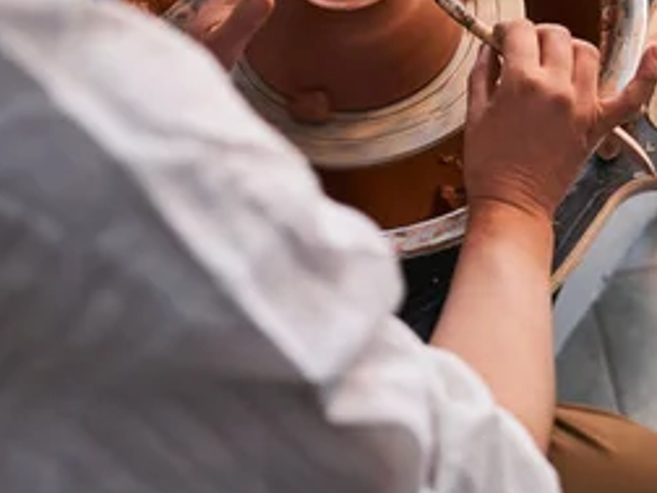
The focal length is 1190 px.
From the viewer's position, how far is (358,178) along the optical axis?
1202mm

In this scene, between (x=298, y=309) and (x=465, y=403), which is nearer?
(x=298, y=309)

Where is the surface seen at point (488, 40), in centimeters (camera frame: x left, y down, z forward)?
(-15, -19, 110)

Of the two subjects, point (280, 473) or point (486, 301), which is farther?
point (486, 301)

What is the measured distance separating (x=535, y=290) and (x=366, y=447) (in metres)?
0.34

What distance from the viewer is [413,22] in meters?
1.18

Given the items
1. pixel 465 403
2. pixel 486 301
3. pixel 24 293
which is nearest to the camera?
pixel 24 293

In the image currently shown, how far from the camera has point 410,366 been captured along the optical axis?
0.64m

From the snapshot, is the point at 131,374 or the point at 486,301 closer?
the point at 131,374

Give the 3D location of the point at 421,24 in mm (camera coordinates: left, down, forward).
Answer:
(-93, -220, 1187)

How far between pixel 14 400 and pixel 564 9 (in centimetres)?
91

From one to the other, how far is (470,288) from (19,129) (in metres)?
0.47

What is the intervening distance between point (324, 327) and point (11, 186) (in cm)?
16

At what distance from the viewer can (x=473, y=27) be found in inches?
44.3

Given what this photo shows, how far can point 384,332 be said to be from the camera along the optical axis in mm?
636

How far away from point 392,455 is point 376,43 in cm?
61

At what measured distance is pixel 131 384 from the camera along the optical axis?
1.89 feet

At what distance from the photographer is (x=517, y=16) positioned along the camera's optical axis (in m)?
1.23

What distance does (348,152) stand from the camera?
1194 mm

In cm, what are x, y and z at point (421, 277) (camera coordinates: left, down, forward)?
(-9, 3, 111)

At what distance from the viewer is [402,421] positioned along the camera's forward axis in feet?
2.03

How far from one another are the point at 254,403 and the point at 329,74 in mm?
641

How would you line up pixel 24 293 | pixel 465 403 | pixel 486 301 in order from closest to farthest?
pixel 24 293, pixel 465 403, pixel 486 301
